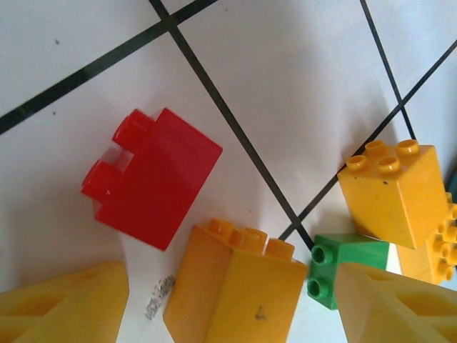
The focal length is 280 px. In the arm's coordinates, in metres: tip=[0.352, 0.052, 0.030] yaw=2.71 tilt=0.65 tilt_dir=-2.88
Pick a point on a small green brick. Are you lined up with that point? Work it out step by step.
Small green brick: pixel (351, 251)
Spot straight below the gripper: (231, 276)
Offset right in the image ~ 0.068 m
Offset up in the image ~ -0.004 m
Image right, in the arm's axes = (cos(yaw), sin(yaw)) = (cos(2.71), sin(2.71)) = (-0.908, 0.418)
Image up, in the arm's axes = (-sin(yaw), cos(yaw)) = (-0.418, -0.908)
Move = offset right * image right + offset up * image up = 0.068 * (-0.908, 0.418) + (-0.004) * (-0.418, -0.908) = (-0.060, 0.032) m
Target = tip + move = (0.352, 0.052) + (-0.060, 0.032) = (0.292, 0.084) m
Distance to move = sqrt((-0.060)**2 + 0.032**2) = 0.068 m
Lined up (within 0.02 m)? 0.068 >= 0.02, so no
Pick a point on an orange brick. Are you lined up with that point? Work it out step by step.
Orange brick: pixel (242, 299)
Spot straight below the gripper: (231, 276)
Offset right in the image ~ -0.001 m
Offset up in the image ~ -0.004 m
Image right, in the arm's axes = (cos(yaw), sin(yaw)) = (cos(2.71), sin(2.71)) = (-0.908, 0.418)
Image up, in the arm's axes = (-sin(yaw), cos(yaw)) = (-0.418, -0.908)
Move = offset right * image right + offset up * image up = -0.001 * (-0.908, 0.418) + (-0.004) * (-0.418, -0.908) = (0.003, 0.003) m
Target = tip + move = (0.352, 0.052) + (0.003, 0.003) = (0.355, 0.055) m
Distance to move = sqrt(0.003**2 + 0.003**2) = 0.004 m
Lined up (within 0.02 m)? 0.004 < 0.02, so yes
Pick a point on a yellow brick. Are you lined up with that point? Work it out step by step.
Yellow brick: pixel (393, 189)
Spot straight below the gripper: (231, 276)
Offset right in the image ~ 0.076 m
Offset up in the image ~ 0.026 m
Image right, in the arm's axes = (cos(yaw), sin(yaw)) = (cos(2.71), sin(2.71)) = (-0.908, 0.418)
Image up, in the arm's axes = (-sin(yaw), cos(yaw)) = (-0.418, -0.908)
Move = offset right * image right + offset up * image up = 0.076 * (-0.908, 0.418) + 0.026 * (-0.418, -0.908) = (-0.080, 0.008) m
Target = tip + move = (0.352, 0.052) + (-0.080, 0.008) = (0.272, 0.060) m
Distance to move = sqrt((-0.080)**2 + 0.008**2) = 0.080 m
Lined up (within 0.02 m)? 0.080 >= 0.02, so no
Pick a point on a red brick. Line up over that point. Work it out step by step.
Red brick: pixel (154, 186)
Spot straight below the gripper: (231, 276)
Offset right in the image ~ -0.024 m
Offset up in the image ~ 0.032 m
Image right, in the arm's axes = (cos(yaw), sin(yaw)) = (cos(2.71), sin(2.71)) = (-0.908, 0.418)
Image up, in the arm's axes = (-sin(yaw), cos(yaw)) = (-0.418, -0.908)
Move = offset right * image right + offset up * image up = -0.024 * (-0.908, 0.418) + 0.032 * (-0.418, -0.908) = (0.008, -0.039) m
Target = tip + move = (0.352, 0.052) + (0.008, -0.039) = (0.360, 0.013) m
Distance to move = sqrt(0.008**2 + (-0.039)**2) = 0.040 m
Lined up before moving (within 0.02 m)? 0.040 >= 0.02, so no
